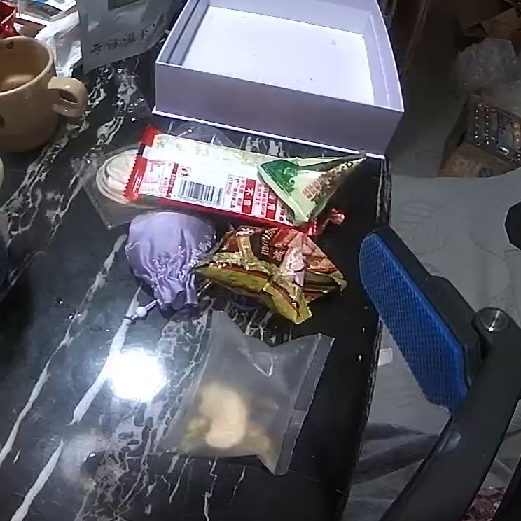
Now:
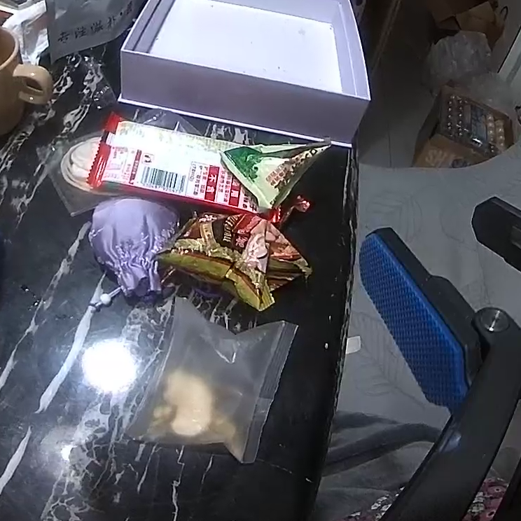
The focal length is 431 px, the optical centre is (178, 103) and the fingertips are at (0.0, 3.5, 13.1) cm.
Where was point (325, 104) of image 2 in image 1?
[360, 116]
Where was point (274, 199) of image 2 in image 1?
[311, 211]
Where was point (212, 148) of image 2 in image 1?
[249, 161]
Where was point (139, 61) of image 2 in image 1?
[173, 74]
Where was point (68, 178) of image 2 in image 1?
[104, 191]
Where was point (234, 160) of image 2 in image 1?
[271, 172]
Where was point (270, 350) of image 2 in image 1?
[306, 362]
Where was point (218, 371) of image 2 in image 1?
[254, 383]
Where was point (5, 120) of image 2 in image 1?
[40, 132]
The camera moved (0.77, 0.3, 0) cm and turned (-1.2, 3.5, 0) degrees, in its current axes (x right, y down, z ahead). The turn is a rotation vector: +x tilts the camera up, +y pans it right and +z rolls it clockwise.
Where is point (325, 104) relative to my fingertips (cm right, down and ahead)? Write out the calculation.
Same point in image 1: (360, 116)
Lens distortion: too large to triangulate
Depth: about 35.0 cm
Right of the camera: about 12.5 cm
Down from the camera: about 0.1 cm
Offset = (right, down, depth) - fingertips = (12.5, 0.1, 35.0) - (0.0, 3.5, 13.1) = (12.5, -3.4, 21.9) cm
Between the fingers? no
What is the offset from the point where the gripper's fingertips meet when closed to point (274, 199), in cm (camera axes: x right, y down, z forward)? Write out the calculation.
Same point in image 1: (311, 211)
Lens distortion: small
With the camera's turn undone = (311, 211) rotated by (1.2, -3.5, 0) degrees = (282, 200)
Parallax in x = 282 - 274 = 8 px, too small to triangulate
Depth: about 28.2 cm
Right of the camera: about 6.5 cm
Down from the camera: about 6.5 cm
Offset = (right, down, depth) - fingertips = (6.5, 6.5, 28.2) - (0.0, 3.5, 13.1) = (6.5, 3.0, 15.1) cm
Between the fingers? no
